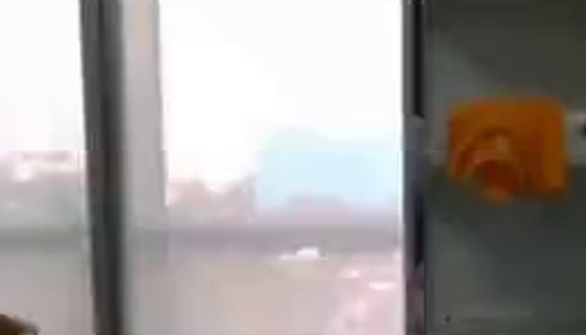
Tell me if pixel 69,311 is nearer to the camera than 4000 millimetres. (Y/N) Y
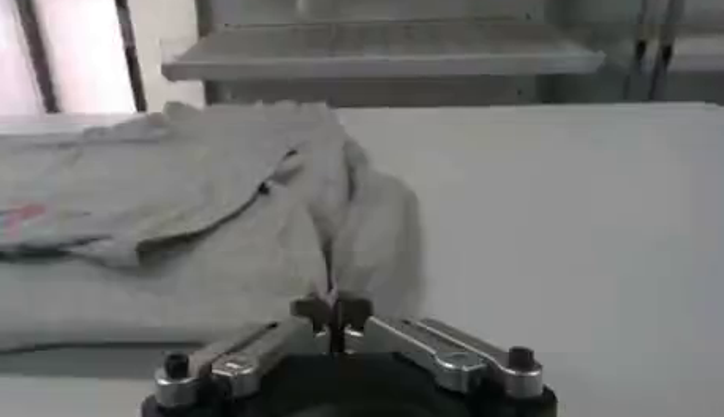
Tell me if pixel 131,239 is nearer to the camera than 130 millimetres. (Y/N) N
